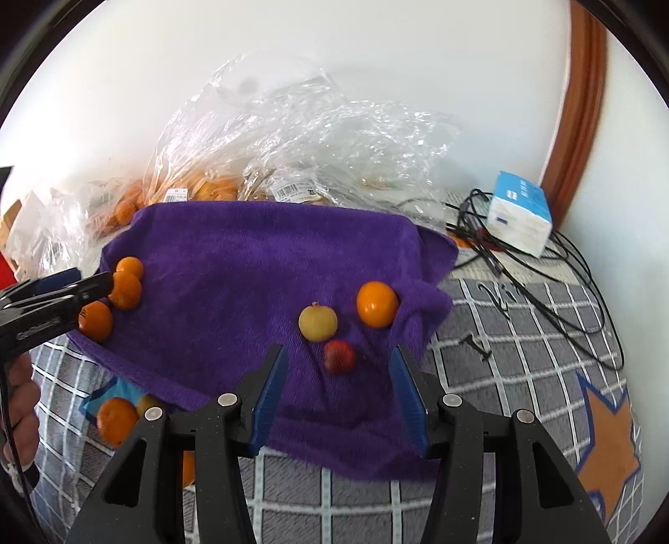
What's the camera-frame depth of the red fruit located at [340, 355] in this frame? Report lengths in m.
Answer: 0.162 m.
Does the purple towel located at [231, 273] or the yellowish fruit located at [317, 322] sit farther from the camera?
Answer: The purple towel.
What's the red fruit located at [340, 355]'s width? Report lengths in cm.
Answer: 2.0 cm.
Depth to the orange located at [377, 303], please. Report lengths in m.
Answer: 0.182 m.
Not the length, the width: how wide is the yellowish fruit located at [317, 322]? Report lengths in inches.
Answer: 1.1 in.
